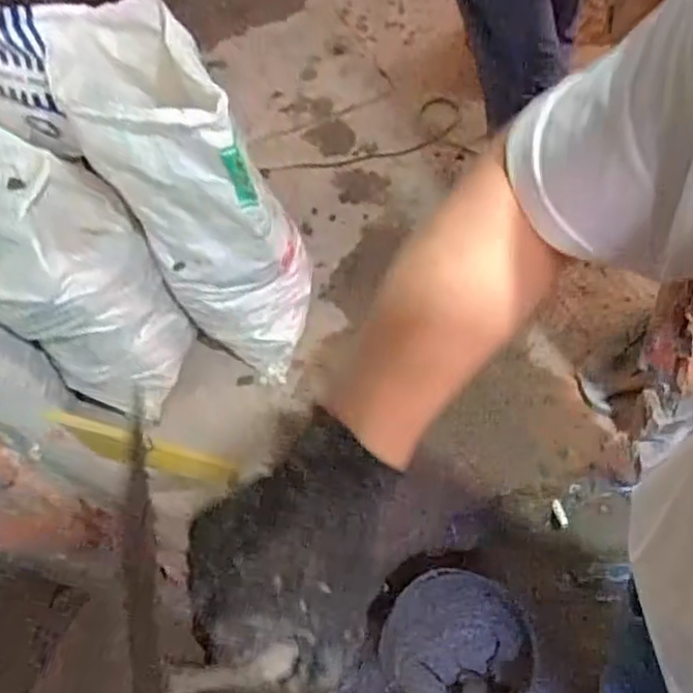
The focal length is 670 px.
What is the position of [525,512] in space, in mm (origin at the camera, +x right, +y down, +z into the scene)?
(388, 359, 1348)

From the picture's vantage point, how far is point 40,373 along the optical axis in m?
1.482

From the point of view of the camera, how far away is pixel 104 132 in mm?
1198

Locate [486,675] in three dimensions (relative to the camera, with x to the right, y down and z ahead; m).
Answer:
(0.265, 0.626, 1.159)

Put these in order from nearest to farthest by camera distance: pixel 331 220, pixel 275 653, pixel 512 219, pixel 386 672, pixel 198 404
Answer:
1. pixel 275 653
2. pixel 512 219
3. pixel 386 672
4. pixel 198 404
5. pixel 331 220

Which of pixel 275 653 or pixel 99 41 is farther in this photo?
pixel 99 41

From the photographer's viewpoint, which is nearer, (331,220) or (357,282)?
(357,282)

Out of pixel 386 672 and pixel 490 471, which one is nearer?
pixel 386 672

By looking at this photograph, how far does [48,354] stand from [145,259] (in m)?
0.276

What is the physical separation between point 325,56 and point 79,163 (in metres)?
1.100

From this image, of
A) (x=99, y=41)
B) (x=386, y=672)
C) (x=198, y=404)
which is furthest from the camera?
(x=198, y=404)

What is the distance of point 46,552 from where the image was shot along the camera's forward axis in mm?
721

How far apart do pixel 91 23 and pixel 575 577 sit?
1.307m

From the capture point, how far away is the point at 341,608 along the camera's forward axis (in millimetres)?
315

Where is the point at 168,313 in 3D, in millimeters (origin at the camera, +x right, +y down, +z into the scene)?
(-351, -52, 1513)

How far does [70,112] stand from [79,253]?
0.277 meters

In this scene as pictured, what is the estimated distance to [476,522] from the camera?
133.5 cm

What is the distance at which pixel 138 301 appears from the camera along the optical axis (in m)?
1.398

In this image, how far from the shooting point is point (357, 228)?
1874 millimetres

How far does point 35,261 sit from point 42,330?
0.526 ft

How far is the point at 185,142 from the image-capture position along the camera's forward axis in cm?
118.4

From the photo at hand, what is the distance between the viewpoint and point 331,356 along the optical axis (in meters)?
1.636

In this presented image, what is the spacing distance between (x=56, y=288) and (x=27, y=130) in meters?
0.334
